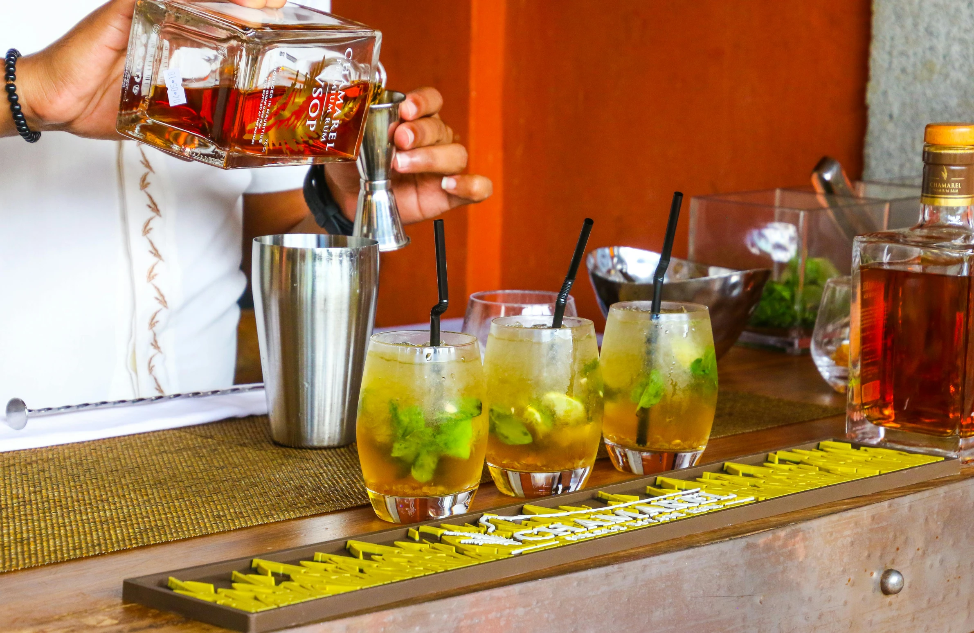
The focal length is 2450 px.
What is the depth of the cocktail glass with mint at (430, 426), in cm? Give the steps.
Edge pixels: (421, 331), (421, 521)
Actual span ≈ 11.6 cm
Span in the image = 521 - 331 = 190 px
Distance = focal length * actual span / span in the image = 2450 * 11.6 / 190 = 149.6 cm
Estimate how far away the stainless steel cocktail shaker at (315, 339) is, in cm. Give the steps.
Edge pixels: (315, 233), (315, 447)
Actual span ≈ 14.5 cm
Span in the image = 447 - 233 = 214 px
Distance = focal length * actual span / span in the image = 2450 * 14.5 / 214 = 166.0 cm
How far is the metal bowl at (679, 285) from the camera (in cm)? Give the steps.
Edge pixels: (587, 269), (761, 296)
Actual span ≈ 14.0 cm
Span in the image = sqrt((761 - 587)^2 + (296 - 269)^2) = 176 px
Distance = focal length * actual span / span in the image = 2450 * 14.0 / 176 = 194.9 cm
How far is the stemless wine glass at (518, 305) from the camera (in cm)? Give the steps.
Edge pixels: (462, 332), (557, 293)
Actual span ≈ 7.1 cm
Span in the image = sqrt((557 - 462)^2 + (332 - 293)^2) = 103 px
Distance = focal length * actual span / span in the image = 2450 * 7.1 / 103 = 168.9 cm
